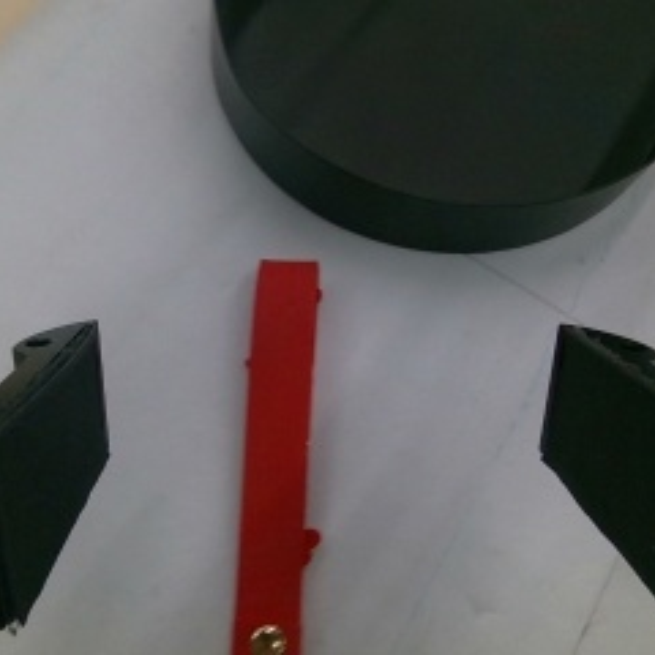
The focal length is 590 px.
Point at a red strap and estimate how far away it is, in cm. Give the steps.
Position in the image: (279, 451)
Endpoints: (244, 456), (307, 459)
Size in pixels = √((307 - 244)² + (459 - 456)²) = 63 px
Real size ≈ 1.6 cm
Distance = focal length × real size / size in pixels = 590 × 1.6 / 63 = 15.0 cm
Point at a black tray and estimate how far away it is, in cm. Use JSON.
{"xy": [468, 121], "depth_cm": 18.5}
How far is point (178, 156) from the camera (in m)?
0.19
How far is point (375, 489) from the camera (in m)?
0.15
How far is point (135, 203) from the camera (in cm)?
18.1
